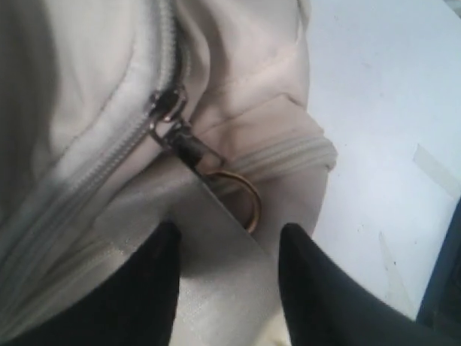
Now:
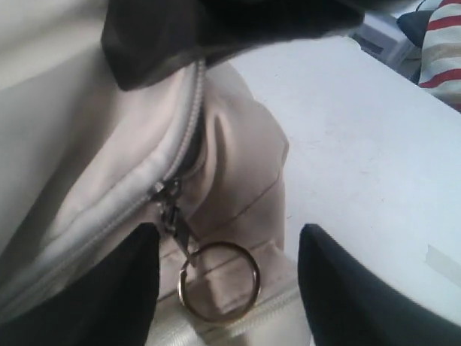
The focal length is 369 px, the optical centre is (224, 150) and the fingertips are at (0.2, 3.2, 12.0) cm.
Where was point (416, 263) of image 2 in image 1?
[404, 159]
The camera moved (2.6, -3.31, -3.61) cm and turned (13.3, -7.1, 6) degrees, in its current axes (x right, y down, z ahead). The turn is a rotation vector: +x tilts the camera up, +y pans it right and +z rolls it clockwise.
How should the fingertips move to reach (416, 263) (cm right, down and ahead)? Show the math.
In image 1: (404, 159)
Lens distortion: small
Without the rotation = (404, 159) rotated by (-13.3, 7.1, -6) degrees = (476, 227)
Parallax in x = 476 - 416 = 60 px
Pixels from centre = 476 - 224 = 252 px
Depth = (focal length · move right - pixels from centre · move ahead) / parallax = (369 · 2.6 - 252 · (-3.61)) / 60 = (959.4 - (-909.72)) / 60 = 1869.12 / 60 = 31.2 cm
Right of the camera ≈ 16.0 cm
Down from the camera ≈ 9.4 cm
Offset = (right, down, depth) - fingertips = (16.0, 9.4, 31.2) - (0.2, 3.2, 12.0) = (15.8, 6.2, 19.2) cm
Between the fingers? no
